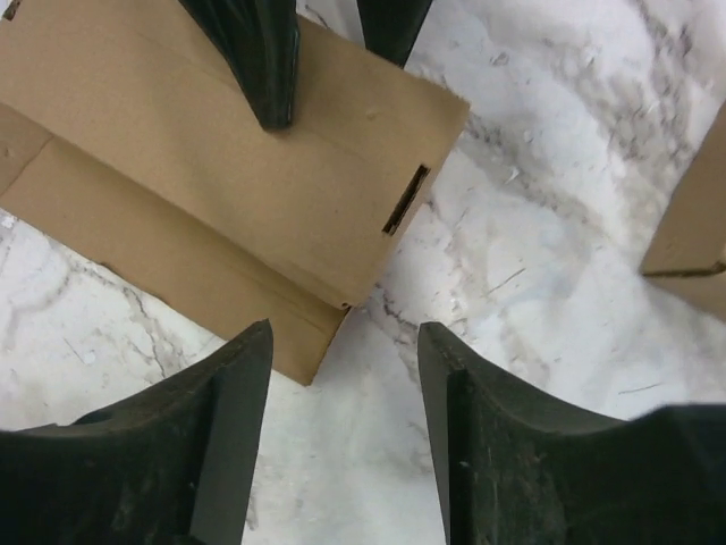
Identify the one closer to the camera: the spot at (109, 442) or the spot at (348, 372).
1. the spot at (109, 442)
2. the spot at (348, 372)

1

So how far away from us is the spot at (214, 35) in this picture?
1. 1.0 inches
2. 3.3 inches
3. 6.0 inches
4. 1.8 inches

3

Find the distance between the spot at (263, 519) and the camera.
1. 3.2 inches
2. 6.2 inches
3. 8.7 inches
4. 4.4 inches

3

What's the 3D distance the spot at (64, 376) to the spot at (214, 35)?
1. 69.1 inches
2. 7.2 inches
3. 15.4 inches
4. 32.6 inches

2

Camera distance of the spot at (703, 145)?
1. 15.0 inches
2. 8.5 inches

2

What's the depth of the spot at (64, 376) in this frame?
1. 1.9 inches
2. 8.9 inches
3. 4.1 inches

2

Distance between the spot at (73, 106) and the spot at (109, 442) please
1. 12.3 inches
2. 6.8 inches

2

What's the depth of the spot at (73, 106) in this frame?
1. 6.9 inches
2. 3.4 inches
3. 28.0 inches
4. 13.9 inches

1

